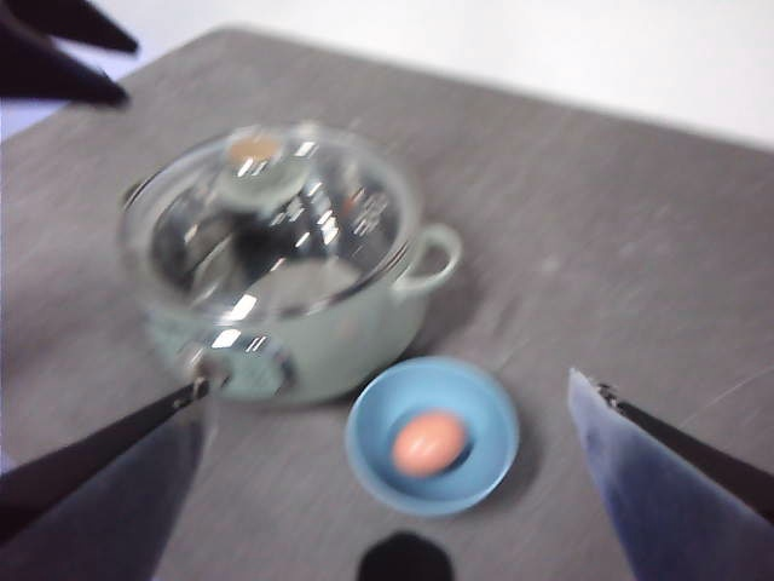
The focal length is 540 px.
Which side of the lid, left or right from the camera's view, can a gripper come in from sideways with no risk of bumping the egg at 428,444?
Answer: Left
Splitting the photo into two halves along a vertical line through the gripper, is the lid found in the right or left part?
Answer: Left
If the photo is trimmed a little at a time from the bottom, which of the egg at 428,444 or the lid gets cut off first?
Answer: The egg
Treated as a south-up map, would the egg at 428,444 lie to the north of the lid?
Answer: Yes
